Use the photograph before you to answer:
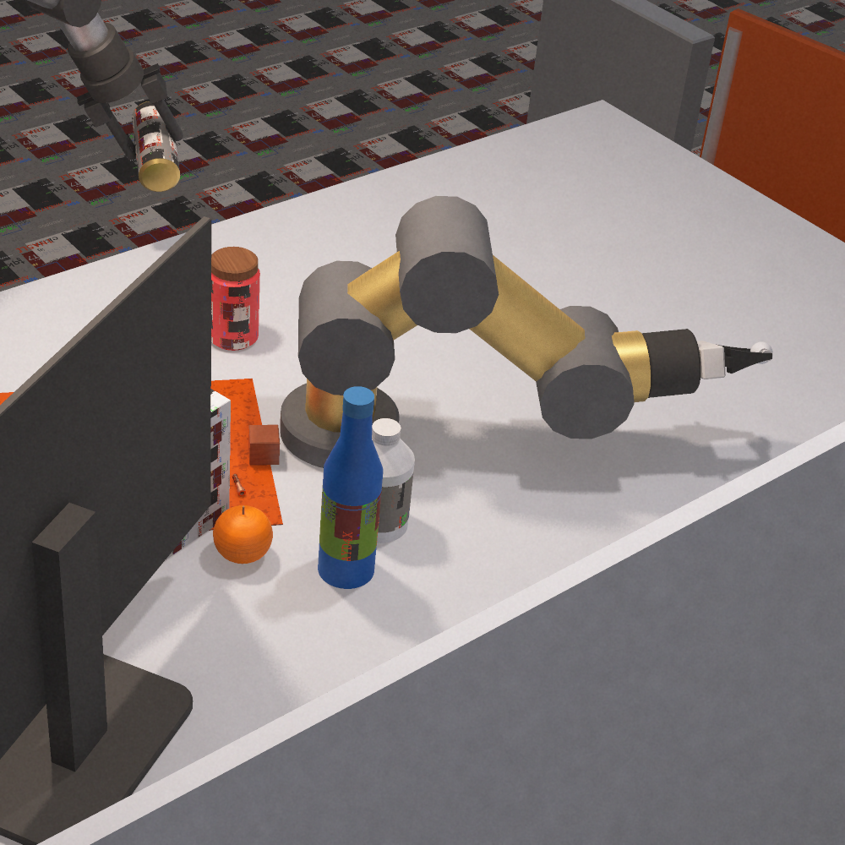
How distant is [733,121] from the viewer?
9.880 feet

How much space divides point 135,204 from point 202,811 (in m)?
2.860

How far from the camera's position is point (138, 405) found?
4.633 feet

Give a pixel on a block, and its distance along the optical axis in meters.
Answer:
(264, 444), 1.813 meters

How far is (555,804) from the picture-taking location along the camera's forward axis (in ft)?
4.990

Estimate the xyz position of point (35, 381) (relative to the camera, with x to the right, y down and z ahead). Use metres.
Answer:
(-0.294, -0.031, 1.231)

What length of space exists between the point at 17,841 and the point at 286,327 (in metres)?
0.827

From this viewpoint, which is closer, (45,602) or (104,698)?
(45,602)

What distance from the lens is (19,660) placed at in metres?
1.346

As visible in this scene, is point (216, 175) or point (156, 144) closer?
point (156, 144)

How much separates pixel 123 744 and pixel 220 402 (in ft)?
1.194

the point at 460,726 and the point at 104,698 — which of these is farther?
the point at 104,698

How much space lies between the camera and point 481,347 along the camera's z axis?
2.051 meters

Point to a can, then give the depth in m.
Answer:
(154, 149), 2.071 m

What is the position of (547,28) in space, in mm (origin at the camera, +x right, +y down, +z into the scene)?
(267, -844, 3465)

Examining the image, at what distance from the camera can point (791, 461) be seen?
1.468 metres

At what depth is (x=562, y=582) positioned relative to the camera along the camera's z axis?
131.8 centimetres

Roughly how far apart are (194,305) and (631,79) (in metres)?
2.051

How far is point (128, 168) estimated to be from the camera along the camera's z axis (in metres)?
3.973
